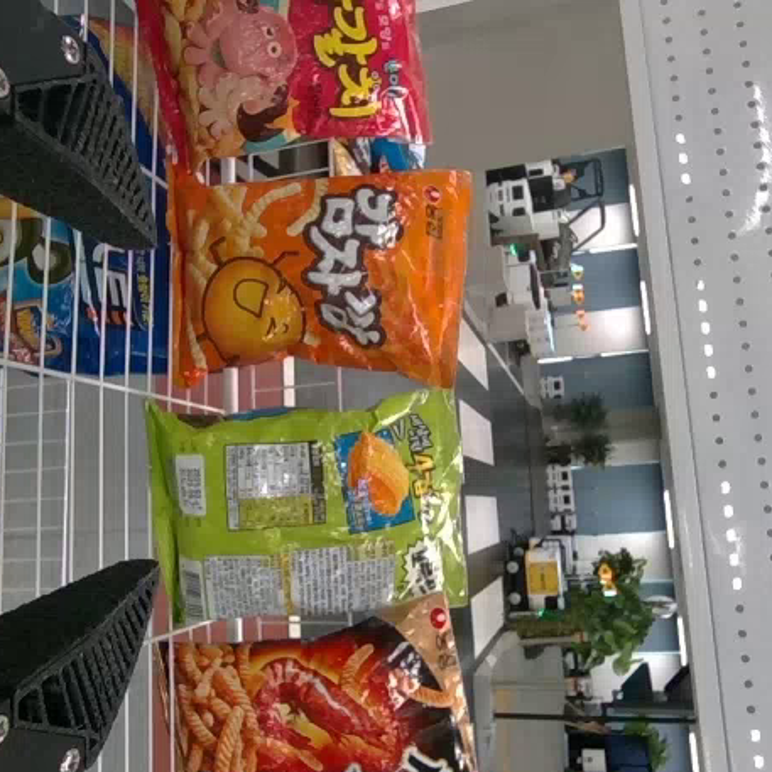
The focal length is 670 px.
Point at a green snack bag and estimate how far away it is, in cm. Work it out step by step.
Pixel: (304, 514)
Edges: (152, 512), (458, 499)
Span in the image = √((458 - 152)² + (512 - 499)²) = 306 px
Physical span ≈ 21.1 cm
Depth = focal length × physical span / span in the image = 670 × 21.1 / 306 = 46.2 cm
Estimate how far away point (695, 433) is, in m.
0.46
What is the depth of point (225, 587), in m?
0.44
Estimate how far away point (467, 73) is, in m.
2.02
